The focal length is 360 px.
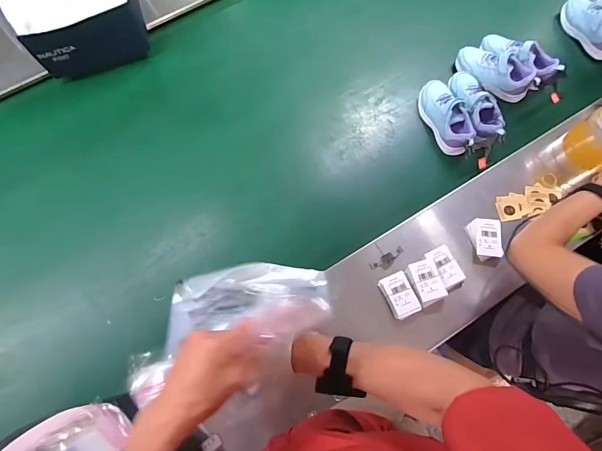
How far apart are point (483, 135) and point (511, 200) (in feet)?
0.522

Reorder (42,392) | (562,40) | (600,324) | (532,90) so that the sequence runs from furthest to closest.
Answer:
(562,40) > (532,90) > (42,392) > (600,324)

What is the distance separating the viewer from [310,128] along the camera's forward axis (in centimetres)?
90.3

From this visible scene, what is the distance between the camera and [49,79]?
2.864 feet

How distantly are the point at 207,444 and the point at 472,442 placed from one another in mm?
518

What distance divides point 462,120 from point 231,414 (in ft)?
2.721

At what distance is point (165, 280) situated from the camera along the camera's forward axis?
2.548 ft

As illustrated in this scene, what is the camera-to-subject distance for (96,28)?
0.822 m

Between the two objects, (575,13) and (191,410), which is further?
(575,13)

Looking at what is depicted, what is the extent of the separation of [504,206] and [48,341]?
3.386 feet

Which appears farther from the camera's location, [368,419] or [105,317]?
[105,317]

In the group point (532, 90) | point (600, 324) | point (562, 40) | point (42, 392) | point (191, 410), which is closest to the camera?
point (191, 410)

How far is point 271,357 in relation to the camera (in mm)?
475

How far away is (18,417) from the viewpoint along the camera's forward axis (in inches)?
28.50

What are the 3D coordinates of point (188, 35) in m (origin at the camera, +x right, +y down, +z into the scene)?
(-0.308, -0.520, 0.972)

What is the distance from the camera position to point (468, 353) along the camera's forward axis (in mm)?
810

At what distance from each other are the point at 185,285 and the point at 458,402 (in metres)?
0.428

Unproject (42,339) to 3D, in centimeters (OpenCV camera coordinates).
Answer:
(-55.3, 24.5, 76.1)

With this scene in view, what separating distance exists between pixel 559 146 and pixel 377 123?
0.416 m

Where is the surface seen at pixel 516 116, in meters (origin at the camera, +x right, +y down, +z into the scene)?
(0.544, -0.276, 0.899)

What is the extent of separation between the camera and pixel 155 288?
771 mm

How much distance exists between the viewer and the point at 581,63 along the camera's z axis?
3.175 ft

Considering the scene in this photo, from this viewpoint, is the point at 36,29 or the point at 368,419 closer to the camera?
the point at 368,419
